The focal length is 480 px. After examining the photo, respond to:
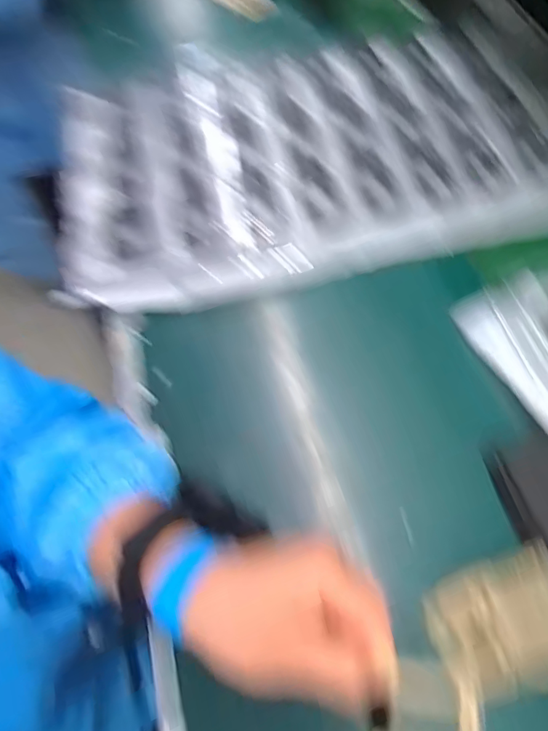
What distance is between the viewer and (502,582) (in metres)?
0.308

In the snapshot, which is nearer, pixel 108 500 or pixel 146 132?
pixel 108 500

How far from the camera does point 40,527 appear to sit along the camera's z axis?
0.284m

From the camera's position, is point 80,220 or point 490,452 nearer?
point 490,452

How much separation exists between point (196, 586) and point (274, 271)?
29.0cm

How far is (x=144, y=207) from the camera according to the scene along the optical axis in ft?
1.590

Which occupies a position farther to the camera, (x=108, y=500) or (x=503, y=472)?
(x=503, y=472)

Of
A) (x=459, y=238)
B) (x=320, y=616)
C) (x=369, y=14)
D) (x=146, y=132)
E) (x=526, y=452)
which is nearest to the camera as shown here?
(x=320, y=616)

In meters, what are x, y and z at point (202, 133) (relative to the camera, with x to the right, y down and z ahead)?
(-0.068, -0.241, 0.510)

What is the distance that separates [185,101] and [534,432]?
1.565 feet

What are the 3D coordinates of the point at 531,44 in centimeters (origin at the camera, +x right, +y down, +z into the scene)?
(35.6, -44.2, 59.9)

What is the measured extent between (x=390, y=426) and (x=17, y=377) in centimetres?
27.0

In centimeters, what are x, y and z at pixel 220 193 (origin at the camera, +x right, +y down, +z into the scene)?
(-4.7, -16.9, 48.0)

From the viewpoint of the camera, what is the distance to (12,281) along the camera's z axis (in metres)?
1.187

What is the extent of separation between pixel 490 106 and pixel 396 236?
0.697ft

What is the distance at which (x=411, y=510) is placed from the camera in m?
0.375

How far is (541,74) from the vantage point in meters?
0.586

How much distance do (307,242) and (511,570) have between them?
325mm

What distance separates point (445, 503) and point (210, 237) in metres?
0.312

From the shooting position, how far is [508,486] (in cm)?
35.8

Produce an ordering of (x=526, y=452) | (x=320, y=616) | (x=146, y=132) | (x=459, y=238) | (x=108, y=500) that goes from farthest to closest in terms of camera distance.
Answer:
(x=146, y=132), (x=459, y=238), (x=526, y=452), (x=108, y=500), (x=320, y=616)

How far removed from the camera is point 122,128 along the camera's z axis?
524 mm

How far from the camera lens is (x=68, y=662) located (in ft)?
0.930
